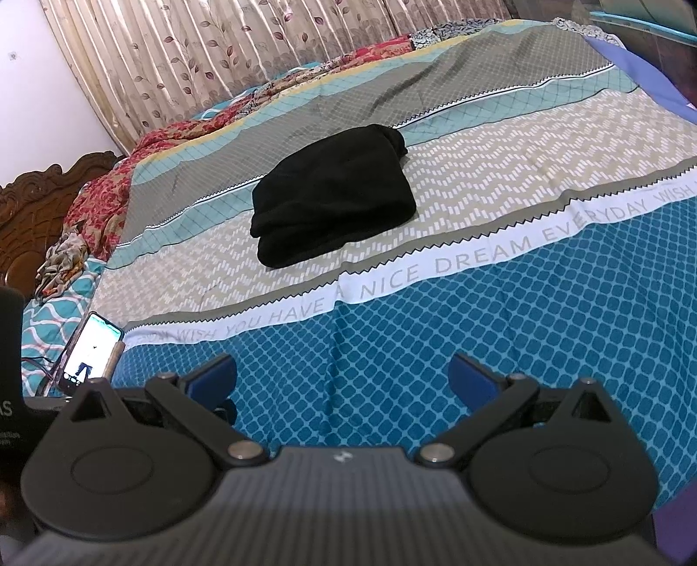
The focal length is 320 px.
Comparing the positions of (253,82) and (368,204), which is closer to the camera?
(368,204)

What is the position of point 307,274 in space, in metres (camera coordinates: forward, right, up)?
(0.396, -0.048, 0.010)

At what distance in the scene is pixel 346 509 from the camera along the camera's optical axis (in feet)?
0.144

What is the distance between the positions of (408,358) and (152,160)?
3.292 ft

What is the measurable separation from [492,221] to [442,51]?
56.0 centimetres

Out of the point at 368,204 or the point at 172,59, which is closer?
the point at 368,204

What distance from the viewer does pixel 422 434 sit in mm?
200

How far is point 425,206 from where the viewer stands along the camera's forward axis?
39.1 centimetres

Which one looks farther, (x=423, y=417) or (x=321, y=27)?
(x=321, y=27)

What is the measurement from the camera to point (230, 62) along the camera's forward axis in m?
1.079

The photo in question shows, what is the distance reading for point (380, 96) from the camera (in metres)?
0.577

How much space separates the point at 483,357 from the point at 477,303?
0.175 feet

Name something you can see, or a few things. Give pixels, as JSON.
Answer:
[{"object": "wooden headboard", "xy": [39, 205]}]

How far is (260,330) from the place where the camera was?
1.153 ft

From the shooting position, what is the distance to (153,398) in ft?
0.234

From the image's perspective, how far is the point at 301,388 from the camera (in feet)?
0.897

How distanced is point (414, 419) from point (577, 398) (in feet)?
0.522

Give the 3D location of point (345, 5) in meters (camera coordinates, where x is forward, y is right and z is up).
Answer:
(0.928, -0.002, 1.099)
